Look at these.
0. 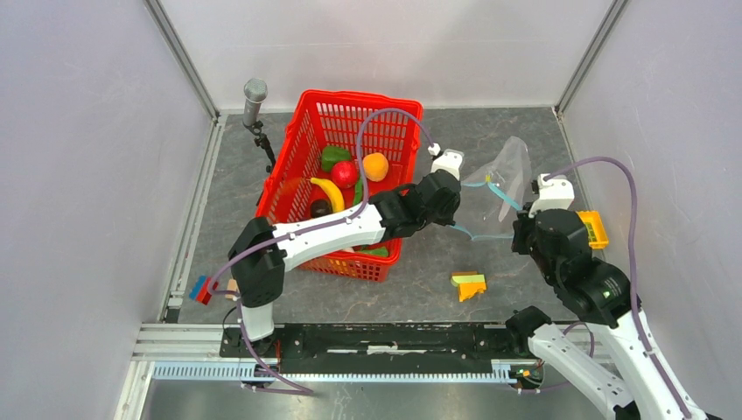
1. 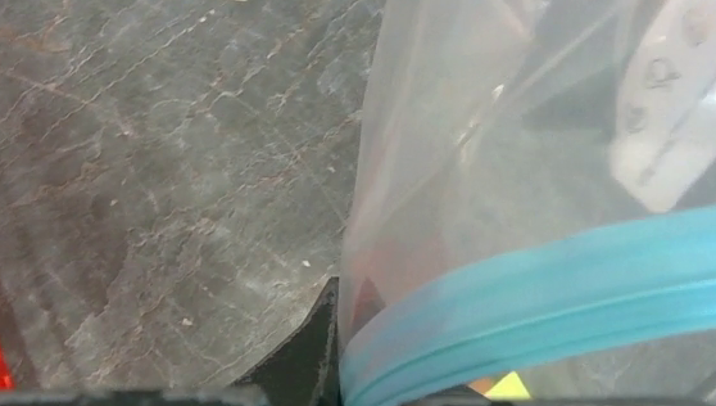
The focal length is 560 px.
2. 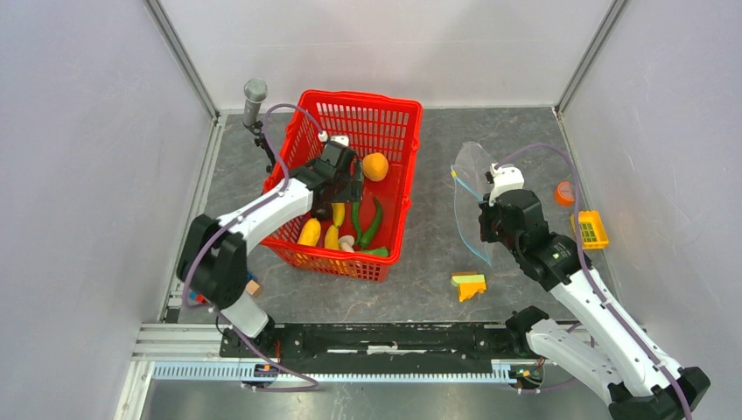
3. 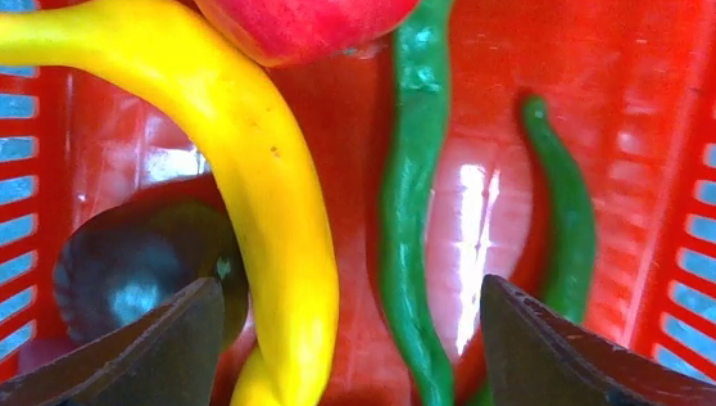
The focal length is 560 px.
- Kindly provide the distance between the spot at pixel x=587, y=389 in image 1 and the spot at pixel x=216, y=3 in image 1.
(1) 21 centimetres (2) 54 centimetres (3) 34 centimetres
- 3
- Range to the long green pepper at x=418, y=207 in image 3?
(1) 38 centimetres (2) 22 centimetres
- 2
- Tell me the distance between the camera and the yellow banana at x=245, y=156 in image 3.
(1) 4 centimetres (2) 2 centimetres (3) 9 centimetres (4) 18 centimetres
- 4
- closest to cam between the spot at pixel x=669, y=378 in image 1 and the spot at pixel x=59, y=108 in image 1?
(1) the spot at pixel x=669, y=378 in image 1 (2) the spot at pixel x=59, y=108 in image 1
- 2
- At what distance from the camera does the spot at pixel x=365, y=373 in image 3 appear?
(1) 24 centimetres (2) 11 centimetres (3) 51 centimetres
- 1
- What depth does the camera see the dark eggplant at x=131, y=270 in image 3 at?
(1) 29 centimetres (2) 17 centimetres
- 2
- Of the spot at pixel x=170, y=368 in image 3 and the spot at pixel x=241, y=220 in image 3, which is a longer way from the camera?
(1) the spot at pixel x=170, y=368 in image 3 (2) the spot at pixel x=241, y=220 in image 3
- 2
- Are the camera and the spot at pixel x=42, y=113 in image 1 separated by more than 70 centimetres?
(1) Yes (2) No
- 2
